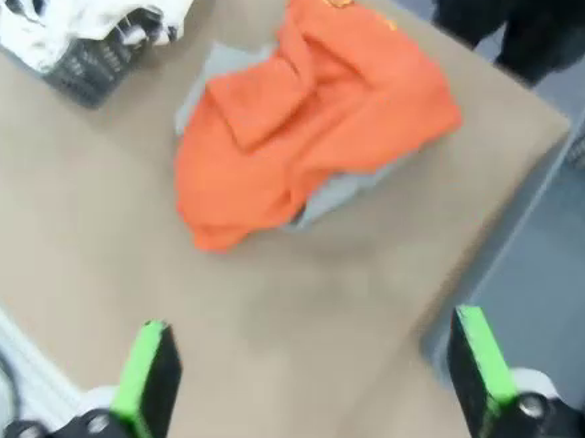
how wide the orange garment located at (308, 125) is? Tell me briefly.
Around 0.165 meters across.
Distance of the orange garment located at (308, 125) relative to the grey garment located at (353, 189)? Answer in a sentence.
I get 0.079 meters.
Estimate the actual length of the orange garment located at (308, 125). Tell me briefly.
0.282 meters end to end.
